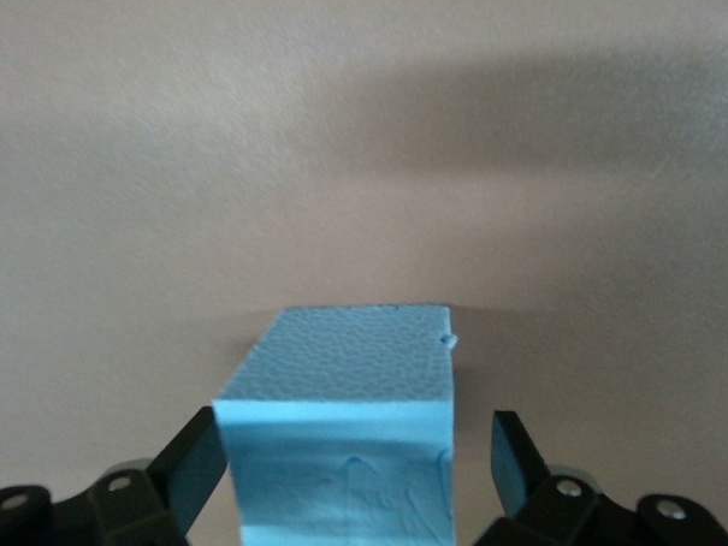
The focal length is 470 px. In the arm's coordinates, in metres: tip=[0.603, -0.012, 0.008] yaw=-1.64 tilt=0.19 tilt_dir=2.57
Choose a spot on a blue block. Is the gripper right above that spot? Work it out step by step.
Blue block: at (343, 432)
Where the gripper would land: (362, 426)
Error right in the picture ≈ 0.006 m, ignoring height (the point only appears left of the landing spot because of the viewpoint)
Error up in the picture ≈ 0.039 m
Picture right, in the arm's axes = (cos(yaw), sin(yaw)) = (cos(-1.64), sin(-1.64)) = (-0.069, -0.998)
Picture up, in the arm's axes = (-sin(yaw), cos(yaw)) = (0.998, -0.069)
Move = error right · picture right + error up · picture up = 0.006 · (-0.069, -0.998) + 0.039 · (0.998, -0.069) = (0.039, -0.009) m
New position = tip + move = (0.603, -0.012) + (0.039, -0.009) = (0.642, -0.021) m
Length of the move = √(0.039² + (-0.009)²) = 0.040 m
Lined up (within 0.02 m)? 0.040 ≥ 0.02, so no
